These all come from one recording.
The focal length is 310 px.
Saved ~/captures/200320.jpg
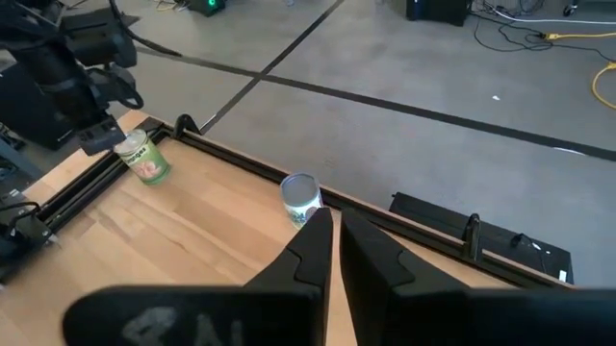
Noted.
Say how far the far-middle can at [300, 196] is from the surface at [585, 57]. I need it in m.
Around 2.47 meters.
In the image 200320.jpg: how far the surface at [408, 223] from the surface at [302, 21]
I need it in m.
Best guess: 2.87 meters.
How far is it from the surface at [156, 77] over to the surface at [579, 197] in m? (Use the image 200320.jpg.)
3.03 meters
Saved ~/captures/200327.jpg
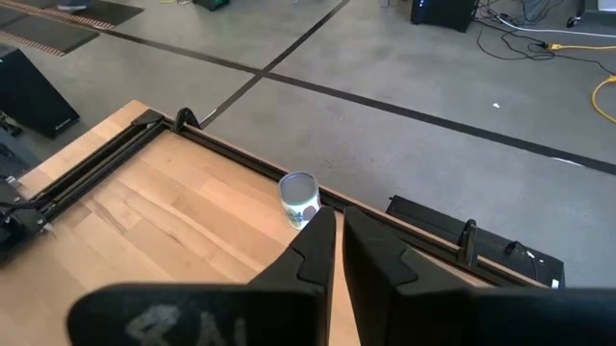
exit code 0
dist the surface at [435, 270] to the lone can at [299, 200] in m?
That's roughly 0.42 meters.
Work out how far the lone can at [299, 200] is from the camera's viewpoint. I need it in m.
0.48 meters.
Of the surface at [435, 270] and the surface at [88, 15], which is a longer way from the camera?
the surface at [88, 15]
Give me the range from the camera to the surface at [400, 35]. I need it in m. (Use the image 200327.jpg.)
Looks like 2.57 meters.
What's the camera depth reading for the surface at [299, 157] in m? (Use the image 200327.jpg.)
1.82 meters.
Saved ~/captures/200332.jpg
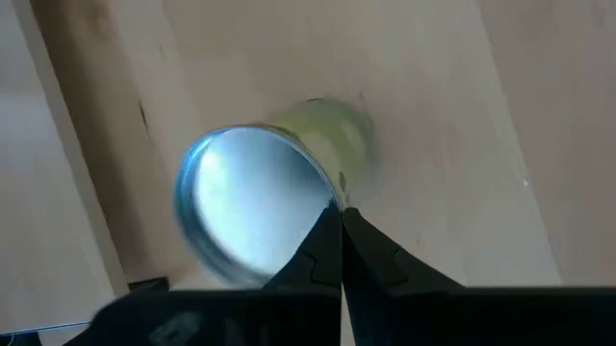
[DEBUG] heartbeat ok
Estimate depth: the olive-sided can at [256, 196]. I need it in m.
Its depth is about 0.12 meters.
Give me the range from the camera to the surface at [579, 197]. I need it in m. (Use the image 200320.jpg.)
Maybe 1.40 meters.
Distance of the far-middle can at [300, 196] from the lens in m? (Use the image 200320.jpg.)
It's 0.49 meters away.
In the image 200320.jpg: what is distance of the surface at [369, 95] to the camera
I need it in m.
Approximately 2.09 meters.
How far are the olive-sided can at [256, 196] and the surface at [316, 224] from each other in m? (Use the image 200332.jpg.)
Roughly 0.04 meters in a straight line.
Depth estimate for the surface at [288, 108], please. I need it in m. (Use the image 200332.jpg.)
Around 0.21 meters.
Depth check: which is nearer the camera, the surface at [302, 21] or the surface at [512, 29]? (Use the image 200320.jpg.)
Going with the surface at [512, 29].
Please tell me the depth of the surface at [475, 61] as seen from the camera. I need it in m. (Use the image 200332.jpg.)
The camera is 0.17 meters from the surface at [475, 61].
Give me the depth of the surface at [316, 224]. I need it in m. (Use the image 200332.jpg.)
0.09 meters or so.
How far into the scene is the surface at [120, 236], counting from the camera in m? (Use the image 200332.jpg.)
The surface at [120, 236] sits about 0.27 meters away.
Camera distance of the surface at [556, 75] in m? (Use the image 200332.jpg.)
About 0.16 meters from the camera.
